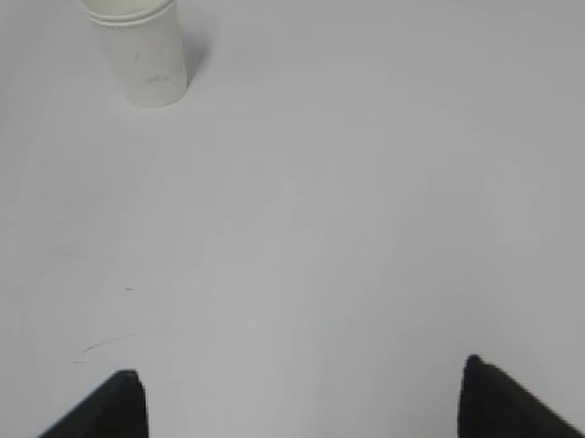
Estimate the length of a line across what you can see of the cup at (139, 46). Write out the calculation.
Real span ≈ 5.8 cm
Edge pixels: (105, 51), (182, 42)
Apparent span = √((182 - 105)² + (51 - 42)²) = 78 px
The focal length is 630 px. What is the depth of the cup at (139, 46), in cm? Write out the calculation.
Distance = focal length × real span / apparent span = 630 × 5.8 / 78 = 46.8 cm
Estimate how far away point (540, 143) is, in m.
0.469
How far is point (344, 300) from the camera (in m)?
0.396
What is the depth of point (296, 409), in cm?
35.5
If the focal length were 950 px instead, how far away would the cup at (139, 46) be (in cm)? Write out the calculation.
Distance = focal length × real span / apparent span = 950 × 5.8 / 78 = 70.6 cm
